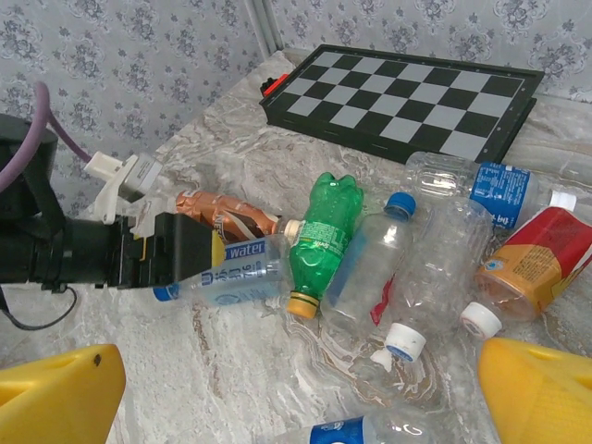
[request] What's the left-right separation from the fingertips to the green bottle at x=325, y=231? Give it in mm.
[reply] 28 mm to the right.
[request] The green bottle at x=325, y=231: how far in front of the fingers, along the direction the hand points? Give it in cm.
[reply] 26.2 cm more.
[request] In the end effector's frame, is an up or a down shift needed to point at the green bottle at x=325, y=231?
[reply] It's down.
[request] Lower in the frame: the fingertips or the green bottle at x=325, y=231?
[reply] The fingertips are lower in the frame.
